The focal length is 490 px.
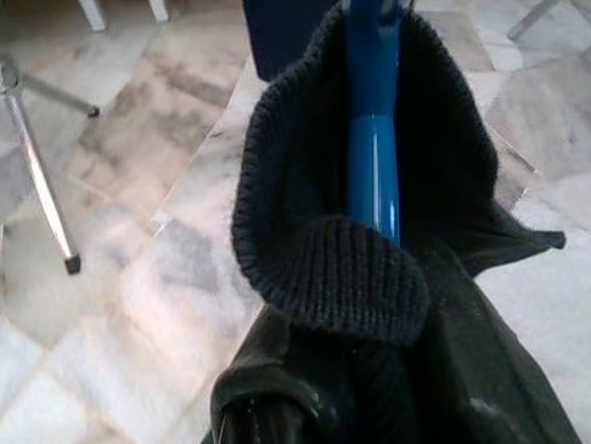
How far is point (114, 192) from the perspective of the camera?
3.486ft

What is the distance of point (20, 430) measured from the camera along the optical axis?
79.5 cm

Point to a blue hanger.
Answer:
(376, 73)

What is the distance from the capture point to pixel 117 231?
1000 mm

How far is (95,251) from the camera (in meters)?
0.978

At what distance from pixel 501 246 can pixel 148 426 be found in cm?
79.2

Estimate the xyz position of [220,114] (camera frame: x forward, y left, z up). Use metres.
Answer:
(1.172, 0.181, 0.259)

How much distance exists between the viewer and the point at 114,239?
0.990m

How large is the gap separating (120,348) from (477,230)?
85.2 centimetres

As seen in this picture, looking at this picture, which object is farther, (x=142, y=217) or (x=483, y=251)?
(x=142, y=217)

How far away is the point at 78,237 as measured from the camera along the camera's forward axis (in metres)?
1.003

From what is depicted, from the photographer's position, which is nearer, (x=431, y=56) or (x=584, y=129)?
(x=431, y=56)

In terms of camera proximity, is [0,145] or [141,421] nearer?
[141,421]

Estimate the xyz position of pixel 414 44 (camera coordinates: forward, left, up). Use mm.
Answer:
(88, -21, 32)

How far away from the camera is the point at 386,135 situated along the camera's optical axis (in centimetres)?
9.2

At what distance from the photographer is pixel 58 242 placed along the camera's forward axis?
3.043 feet

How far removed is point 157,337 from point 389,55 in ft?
2.793

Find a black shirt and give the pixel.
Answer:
(378,256)

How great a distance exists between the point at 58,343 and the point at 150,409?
0.223 meters
